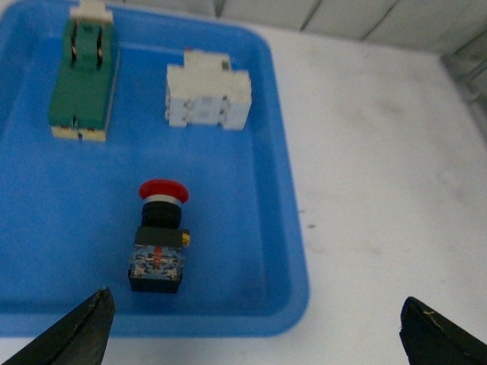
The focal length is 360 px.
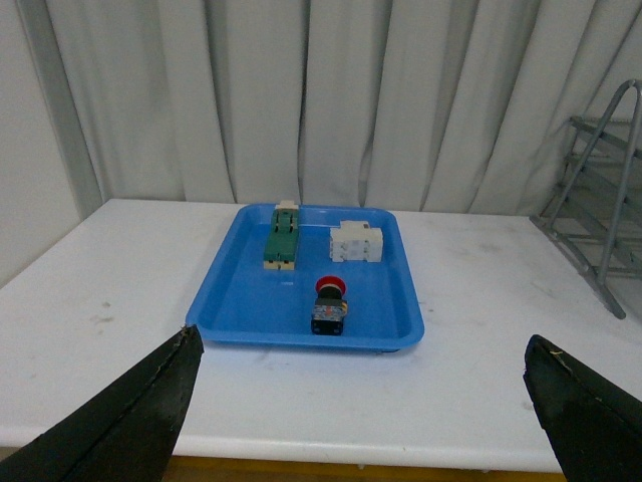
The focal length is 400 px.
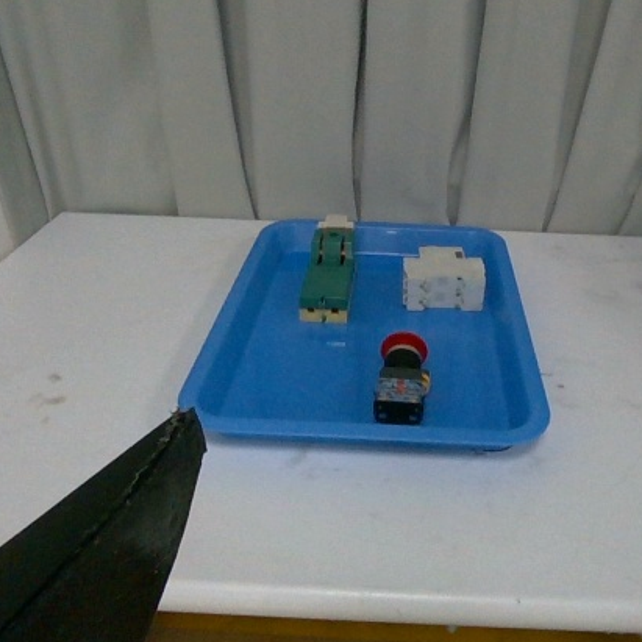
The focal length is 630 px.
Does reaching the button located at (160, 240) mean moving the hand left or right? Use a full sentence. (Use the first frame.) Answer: Relative to my fingers, the button located at (160, 240) is on my left.
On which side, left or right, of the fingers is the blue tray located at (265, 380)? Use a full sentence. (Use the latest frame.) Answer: Horizontally, the blue tray located at (265, 380) is offset from the gripper to the left.
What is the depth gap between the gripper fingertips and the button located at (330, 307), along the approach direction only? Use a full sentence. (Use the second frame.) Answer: Along the tool axis, the button located at (330, 307) sits beyond the tool tip by 287 mm.
